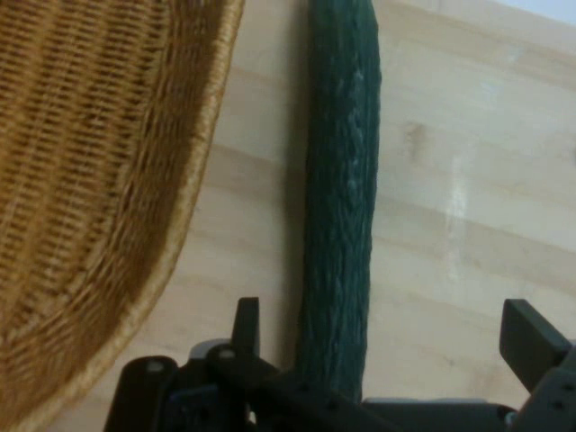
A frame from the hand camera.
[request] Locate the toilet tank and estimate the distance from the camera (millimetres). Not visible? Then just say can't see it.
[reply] can't see it
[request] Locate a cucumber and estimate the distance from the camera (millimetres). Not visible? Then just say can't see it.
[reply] x=339, y=207, 270mm
